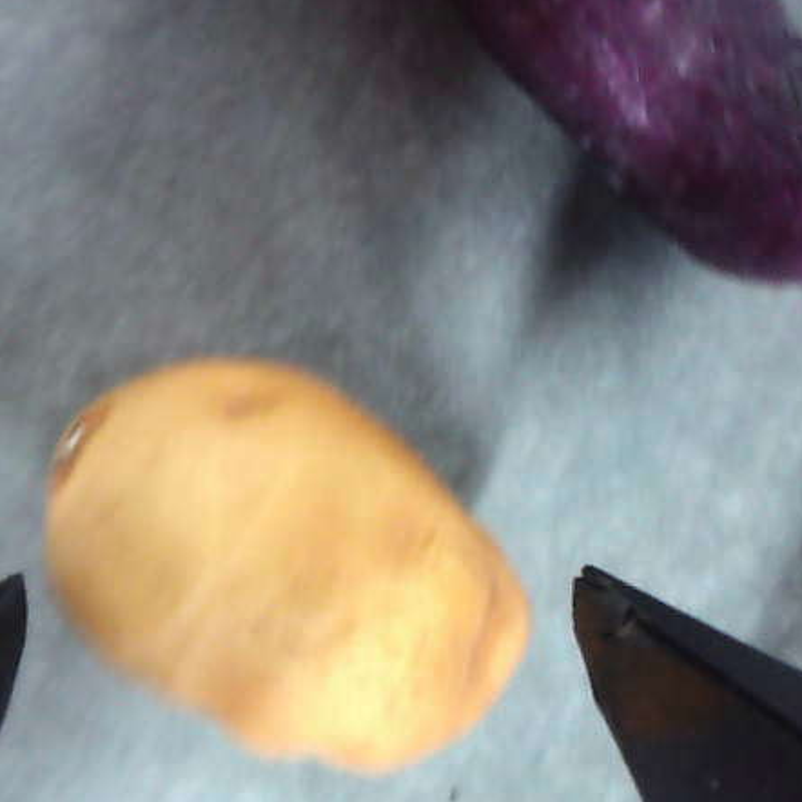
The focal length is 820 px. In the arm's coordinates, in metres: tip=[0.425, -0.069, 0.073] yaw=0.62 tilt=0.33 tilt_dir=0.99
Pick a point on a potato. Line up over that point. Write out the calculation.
Potato: pixel (258, 552)
Spot straight below the gripper: (305, 624)
Offset right in the picture ≈ -0.007 m
Offset up in the picture ≈ 0.012 m
Picture right, in the arm's axes = (cos(yaw), sin(yaw)) = (cos(0.62), sin(0.62)) = (0.814, 0.581)
Picture up, in the arm's axes = (-sin(yaw), cos(yaw)) = (-0.581, 0.814)
Move = offset right × picture right + offset up × picture up = -0.007 × (0.814, 0.581) + 0.012 × (-0.581, 0.814) = (-0.013, 0.006) m
Target = tip + move = (0.425, -0.069) + (-0.013, 0.006) = (0.412, -0.063) m
Distance to move = √((-0.013)² + 0.006²) = 0.014 m
Lined up already (within 0.02 m)? 0.014 < 0.02, so yes
